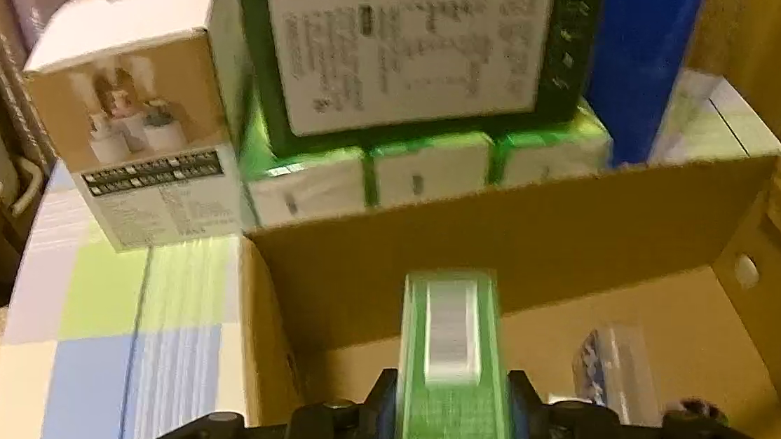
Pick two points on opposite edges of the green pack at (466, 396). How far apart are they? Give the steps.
Actual span ≈ 2.5 cm
Edges: (398, 398), (508, 396)
Apparent span = √((508 − 398)² + (398 − 396)²) = 110 px
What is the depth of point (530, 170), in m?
0.352
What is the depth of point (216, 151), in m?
0.324
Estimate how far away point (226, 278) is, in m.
0.367
